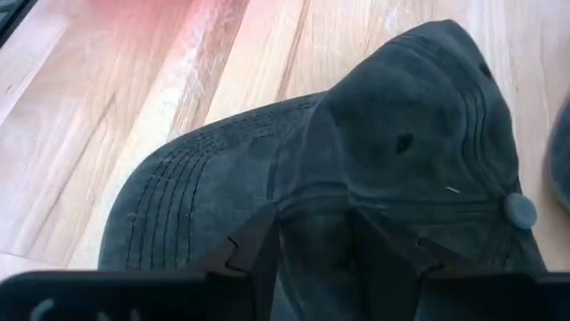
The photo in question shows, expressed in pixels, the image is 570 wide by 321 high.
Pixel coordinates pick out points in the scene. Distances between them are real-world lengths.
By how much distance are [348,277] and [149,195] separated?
91 mm

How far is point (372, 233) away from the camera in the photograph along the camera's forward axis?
82 millimetres

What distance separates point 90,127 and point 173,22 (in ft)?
0.333

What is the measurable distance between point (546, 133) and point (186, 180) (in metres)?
0.197

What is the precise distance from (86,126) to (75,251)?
8.2 cm

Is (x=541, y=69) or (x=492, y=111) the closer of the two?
(x=492, y=111)

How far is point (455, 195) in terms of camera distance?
0.386ft

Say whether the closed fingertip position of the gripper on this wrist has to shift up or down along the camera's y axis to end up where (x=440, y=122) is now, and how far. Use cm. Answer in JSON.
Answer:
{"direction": "up", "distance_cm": 3.5}

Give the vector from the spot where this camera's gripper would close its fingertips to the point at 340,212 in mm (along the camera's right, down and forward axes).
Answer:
(10, 1, 1)

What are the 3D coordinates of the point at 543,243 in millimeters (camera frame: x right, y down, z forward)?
(126, 40, 139)

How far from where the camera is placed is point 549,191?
0.149 m

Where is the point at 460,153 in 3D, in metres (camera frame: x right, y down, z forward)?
(0.074, -0.003, 0.121)

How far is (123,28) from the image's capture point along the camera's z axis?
0.737 ft

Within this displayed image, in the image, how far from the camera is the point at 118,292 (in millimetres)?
35

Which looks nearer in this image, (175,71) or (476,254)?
(476,254)

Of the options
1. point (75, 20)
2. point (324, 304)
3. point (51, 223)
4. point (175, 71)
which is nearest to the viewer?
point (324, 304)

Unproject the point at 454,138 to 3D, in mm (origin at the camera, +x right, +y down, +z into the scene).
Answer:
(71, -10, 121)

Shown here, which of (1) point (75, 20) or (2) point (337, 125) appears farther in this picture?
(1) point (75, 20)

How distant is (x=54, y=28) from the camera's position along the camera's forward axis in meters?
0.232

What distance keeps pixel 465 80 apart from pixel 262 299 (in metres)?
0.124

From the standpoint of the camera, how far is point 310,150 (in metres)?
0.119

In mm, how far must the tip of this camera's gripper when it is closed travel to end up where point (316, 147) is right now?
26

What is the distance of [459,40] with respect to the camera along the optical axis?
0.136 meters

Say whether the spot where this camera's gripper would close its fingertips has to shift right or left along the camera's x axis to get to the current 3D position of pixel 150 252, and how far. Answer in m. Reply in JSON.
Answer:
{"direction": "left", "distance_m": 0.065}

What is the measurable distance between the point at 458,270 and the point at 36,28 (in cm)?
32.4

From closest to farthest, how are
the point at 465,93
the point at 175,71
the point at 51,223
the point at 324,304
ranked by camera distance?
the point at 324,304 < the point at 465,93 < the point at 51,223 < the point at 175,71

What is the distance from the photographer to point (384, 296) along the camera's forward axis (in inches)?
2.98
